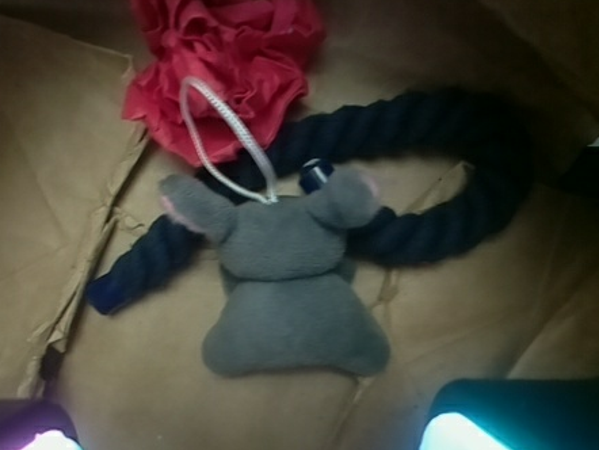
<question>Farther one, the gray animal at (286,283) or the spot at pixel (30,189)?</question>
<answer>Probably the spot at pixel (30,189).</answer>
<question>How far off is the red ruffled ball at (217,33) from whoever took this picture in meters? No need to be exact.</question>
<answer>Looks like 0.13 m.</answer>
<question>Tell me the distance from the viewpoint to the spot at pixel (60,224). [meters] No need to be exact.</question>
<answer>It's 0.15 m away.</answer>
